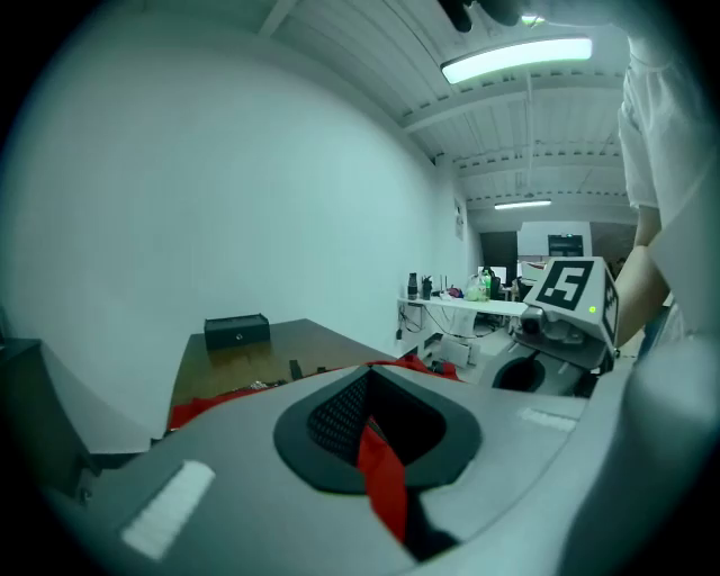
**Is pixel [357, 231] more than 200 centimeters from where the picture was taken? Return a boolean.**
False

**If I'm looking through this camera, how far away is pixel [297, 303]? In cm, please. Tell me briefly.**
Pixel [297, 303] sits 92.0 centimeters from the camera.

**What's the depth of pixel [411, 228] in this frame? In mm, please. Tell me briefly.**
In camera coordinates, pixel [411, 228] has a depth of 1722 millimeters.

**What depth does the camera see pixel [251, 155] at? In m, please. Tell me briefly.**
Measured from the camera, pixel [251, 155] is 0.642 meters away.

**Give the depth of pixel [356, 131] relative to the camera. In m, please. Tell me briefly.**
Pixel [356, 131] is at a depth of 1.088 meters.

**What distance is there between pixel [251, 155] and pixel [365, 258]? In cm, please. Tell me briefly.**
Pixel [251, 155] and pixel [365, 258] sit about 96.6 centimeters from each other.

